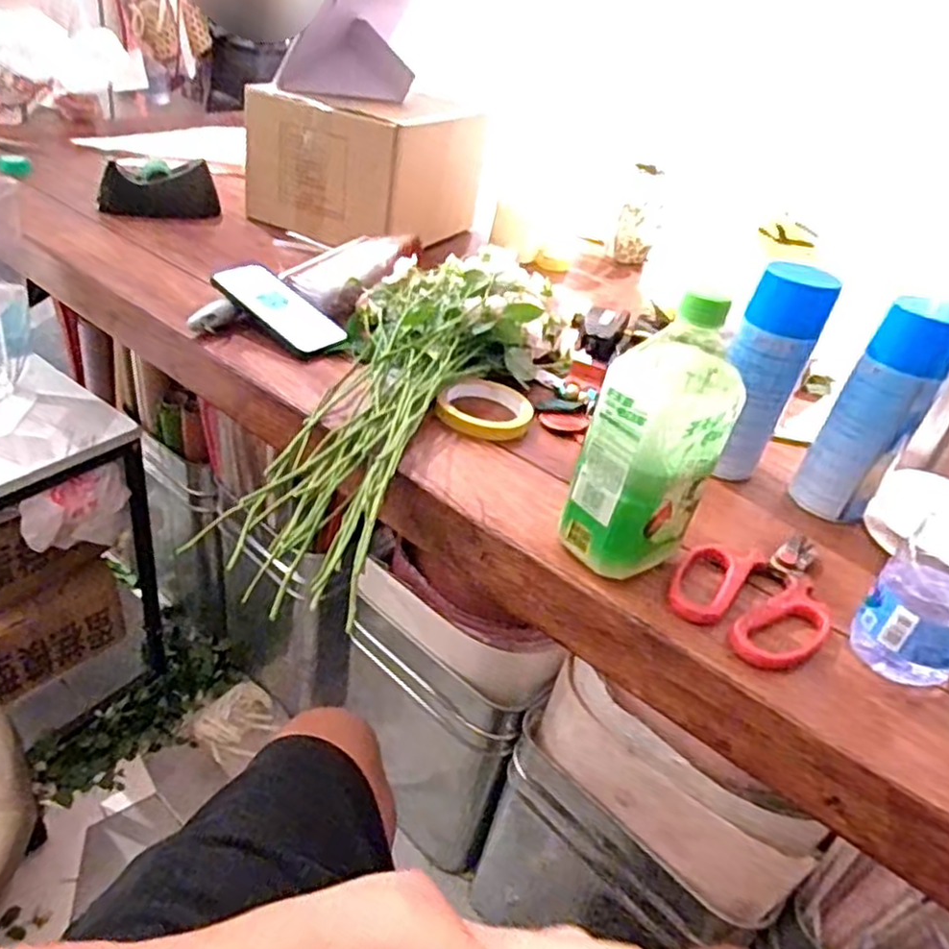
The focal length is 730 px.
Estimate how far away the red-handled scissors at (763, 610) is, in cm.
55.7
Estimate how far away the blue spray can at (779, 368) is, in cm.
64.5
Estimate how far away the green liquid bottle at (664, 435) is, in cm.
52.4
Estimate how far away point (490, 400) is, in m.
0.711
